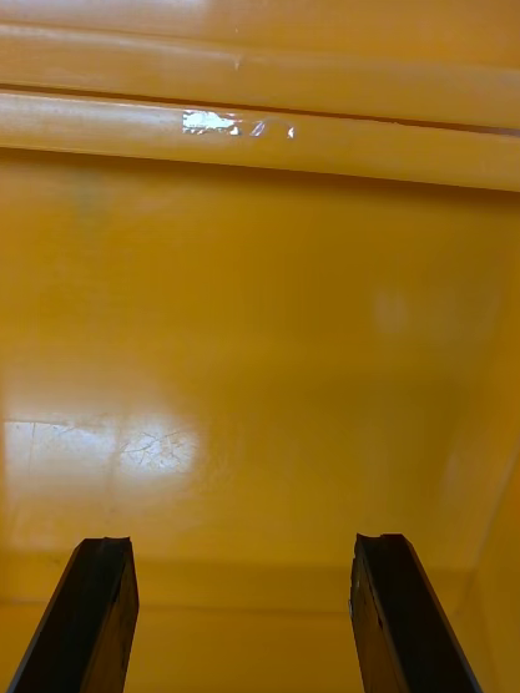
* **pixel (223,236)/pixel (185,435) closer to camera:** pixel (223,236)
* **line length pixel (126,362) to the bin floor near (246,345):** 2 inches
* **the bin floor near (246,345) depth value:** 9 inches
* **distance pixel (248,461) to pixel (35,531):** 5 inches
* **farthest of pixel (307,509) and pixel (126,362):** pixel (307,509)
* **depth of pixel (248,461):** 10 inches
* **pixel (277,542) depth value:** 11 inches
